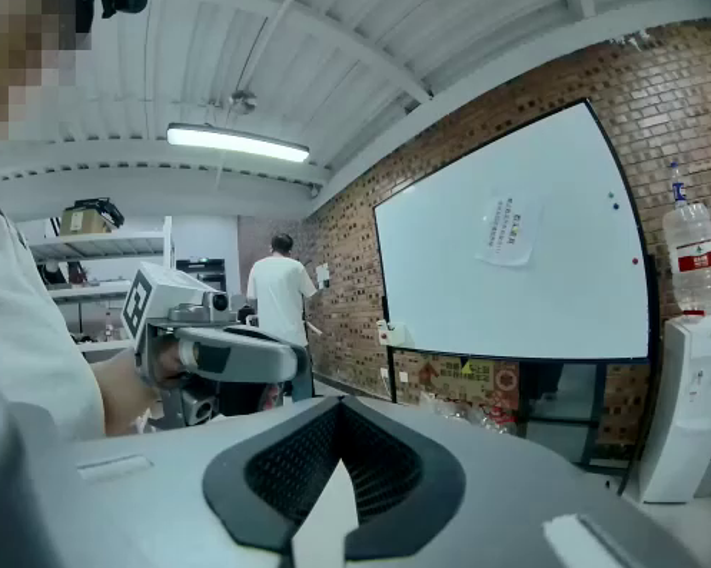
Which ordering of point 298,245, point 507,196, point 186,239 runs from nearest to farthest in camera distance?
point 507,196 → point 298,245 → point 186,239

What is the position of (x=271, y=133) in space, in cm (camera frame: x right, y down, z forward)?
(-85.5, -156.6, 190.7)

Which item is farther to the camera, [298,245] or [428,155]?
[298,245]

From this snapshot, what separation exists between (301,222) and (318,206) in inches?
22.90

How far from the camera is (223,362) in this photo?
0.14 m

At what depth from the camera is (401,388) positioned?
1.91 meters

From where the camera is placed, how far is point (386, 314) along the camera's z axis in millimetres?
1277

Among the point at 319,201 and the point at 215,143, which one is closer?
the point at 215,143

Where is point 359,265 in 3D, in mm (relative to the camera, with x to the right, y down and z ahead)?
(46, -197, 2280)

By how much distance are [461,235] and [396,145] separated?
1.39m

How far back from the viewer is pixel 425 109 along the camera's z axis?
1.52 metres

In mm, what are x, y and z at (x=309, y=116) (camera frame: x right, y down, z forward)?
(-424, -1622, 1780)

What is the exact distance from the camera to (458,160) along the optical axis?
2.823ft

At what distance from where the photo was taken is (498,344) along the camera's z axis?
76.2cm

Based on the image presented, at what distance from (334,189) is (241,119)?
1.31 m

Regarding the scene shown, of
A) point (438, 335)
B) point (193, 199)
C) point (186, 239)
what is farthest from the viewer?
point (186, 239)

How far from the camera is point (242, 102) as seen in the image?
1097mm

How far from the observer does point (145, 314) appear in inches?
5.32

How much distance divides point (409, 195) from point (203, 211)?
8.483 ft

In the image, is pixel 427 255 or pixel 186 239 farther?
pixel 186 239

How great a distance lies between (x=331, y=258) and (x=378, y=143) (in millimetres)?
1421

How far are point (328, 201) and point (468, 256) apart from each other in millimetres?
2236

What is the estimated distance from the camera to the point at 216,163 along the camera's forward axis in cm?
190.5
